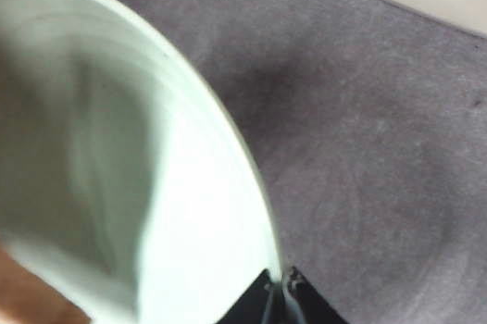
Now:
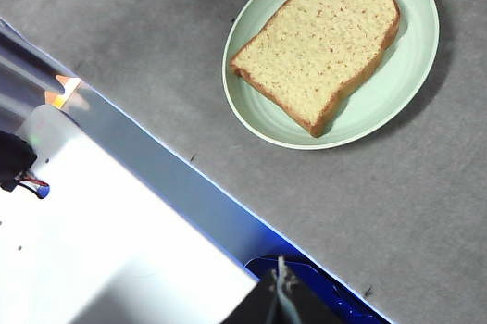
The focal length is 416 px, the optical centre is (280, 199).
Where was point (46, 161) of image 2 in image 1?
out of view
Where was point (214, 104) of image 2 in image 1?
hidden
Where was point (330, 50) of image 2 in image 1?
hidden
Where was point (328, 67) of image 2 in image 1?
hidden
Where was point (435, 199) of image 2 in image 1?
out of view
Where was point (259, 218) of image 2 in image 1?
out of view
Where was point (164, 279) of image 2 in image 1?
out of view
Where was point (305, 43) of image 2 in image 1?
hidden
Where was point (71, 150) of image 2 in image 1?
out of view
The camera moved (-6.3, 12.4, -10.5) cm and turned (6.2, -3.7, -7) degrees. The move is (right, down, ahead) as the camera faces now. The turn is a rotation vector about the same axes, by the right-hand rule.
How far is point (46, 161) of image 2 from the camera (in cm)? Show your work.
Same point in image 1: out of view, so can't triangulate
Depth by eye ≈ 50.1 cm
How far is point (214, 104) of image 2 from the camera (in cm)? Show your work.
Same point in image 1: hidden, so can't triangulate
Depth by eye ≈ 43.6 cm
